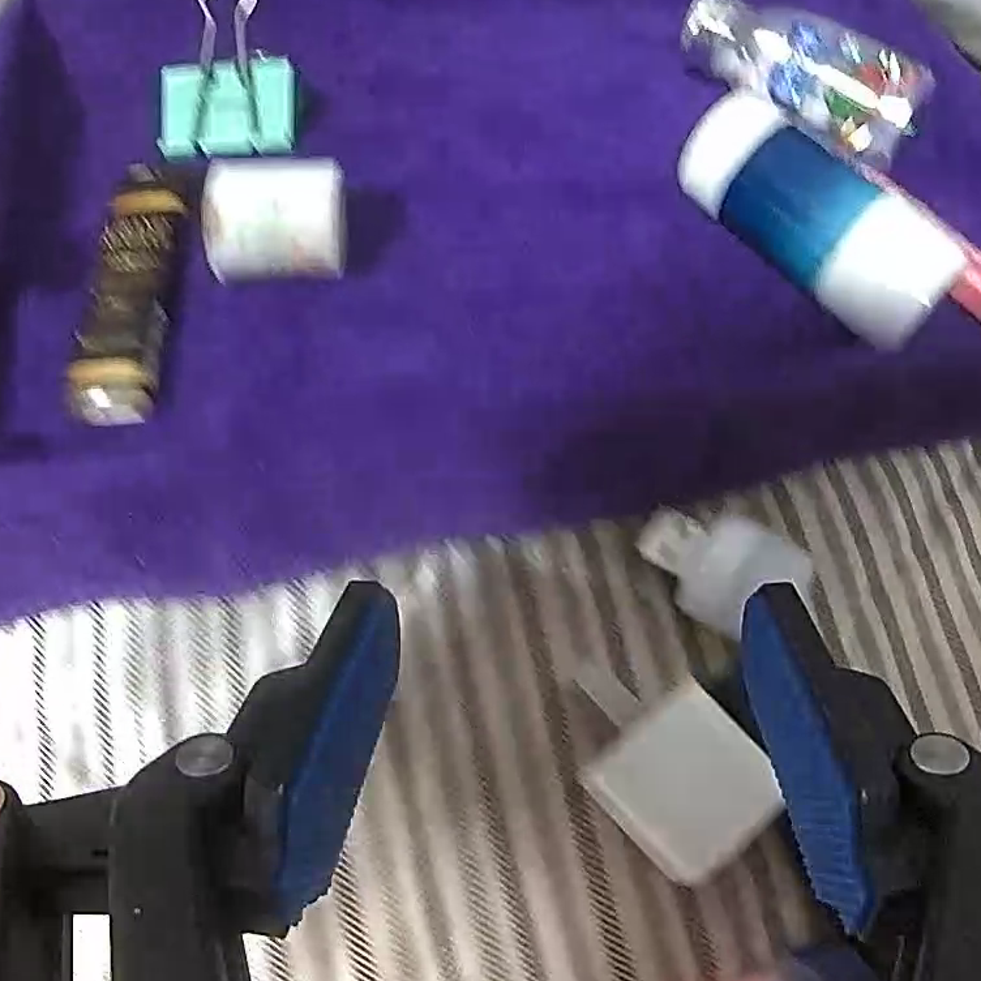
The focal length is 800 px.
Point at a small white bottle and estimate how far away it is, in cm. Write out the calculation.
Position in the image: (733, 568)
Endpoints: (695, 620), (749, 520)
Apparent size = √((749 − 695)² + (620 − 520)²) = 114 px
Real size ≈ 2.3 cm
Depth = focal length × real size ÷ apparent size = 800 × 2.3 ÷ 114 = 16.1 cm
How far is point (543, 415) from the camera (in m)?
0.144
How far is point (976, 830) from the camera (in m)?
0.062
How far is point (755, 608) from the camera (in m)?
0.108
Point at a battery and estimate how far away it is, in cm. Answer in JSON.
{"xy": [127, 307], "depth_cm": 17.4}
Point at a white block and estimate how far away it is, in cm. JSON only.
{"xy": [688, 783], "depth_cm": 12.4}
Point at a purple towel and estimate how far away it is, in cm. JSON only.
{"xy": [453, 378], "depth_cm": 18.5}
